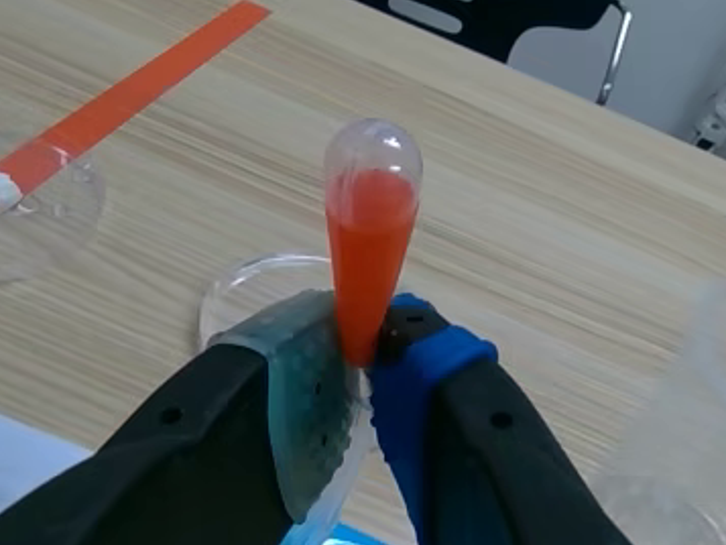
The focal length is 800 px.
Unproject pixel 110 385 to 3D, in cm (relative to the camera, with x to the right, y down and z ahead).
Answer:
(-8.0, 3.6, 25.9)

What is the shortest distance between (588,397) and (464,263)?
8.2 cm

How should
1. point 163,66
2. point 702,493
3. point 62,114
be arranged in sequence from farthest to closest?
point 163,66, point 62,114, point 702,493

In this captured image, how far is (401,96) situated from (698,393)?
0.932 feet

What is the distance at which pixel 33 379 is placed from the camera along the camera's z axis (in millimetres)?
254

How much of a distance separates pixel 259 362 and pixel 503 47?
1.058 meters

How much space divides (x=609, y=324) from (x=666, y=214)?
11.8 cm

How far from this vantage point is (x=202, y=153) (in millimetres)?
362

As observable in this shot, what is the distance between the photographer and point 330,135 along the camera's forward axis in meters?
0.401

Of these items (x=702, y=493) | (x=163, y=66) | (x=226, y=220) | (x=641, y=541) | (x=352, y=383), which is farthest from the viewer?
(x=163, y=66)

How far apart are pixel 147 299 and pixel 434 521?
0.688 ft

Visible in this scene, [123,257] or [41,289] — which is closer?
[41,289]

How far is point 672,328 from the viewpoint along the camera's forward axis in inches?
13.99

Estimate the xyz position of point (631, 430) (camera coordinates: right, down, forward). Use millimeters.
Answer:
(85, 50, 244)

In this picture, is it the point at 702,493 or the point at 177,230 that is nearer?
the point at 702,493

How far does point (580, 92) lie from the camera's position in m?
1.638

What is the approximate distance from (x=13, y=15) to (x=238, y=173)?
149 millimetres

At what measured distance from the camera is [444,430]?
0.296 feet

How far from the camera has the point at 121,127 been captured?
36.1 cm

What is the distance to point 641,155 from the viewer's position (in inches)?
18.68

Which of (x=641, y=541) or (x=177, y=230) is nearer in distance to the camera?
(x=641, y=541)

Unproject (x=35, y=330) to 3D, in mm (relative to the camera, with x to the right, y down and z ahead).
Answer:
(-106, 19, 268)

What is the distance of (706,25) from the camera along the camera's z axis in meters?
1.585
